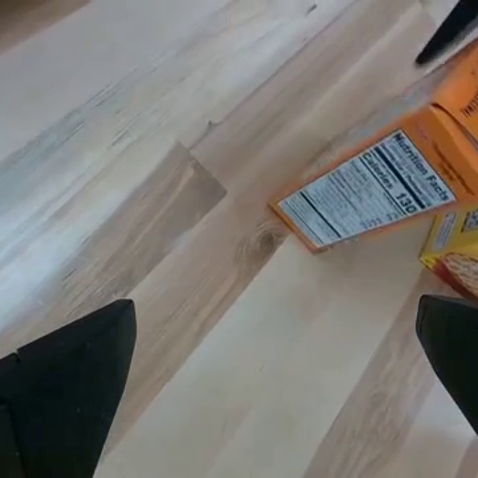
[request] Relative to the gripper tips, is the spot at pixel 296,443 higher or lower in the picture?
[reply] lower
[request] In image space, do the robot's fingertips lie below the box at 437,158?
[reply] yes
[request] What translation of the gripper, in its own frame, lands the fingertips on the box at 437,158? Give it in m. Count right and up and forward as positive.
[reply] (+0.067, +0.029, +0.070)
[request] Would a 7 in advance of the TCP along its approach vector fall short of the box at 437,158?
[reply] no
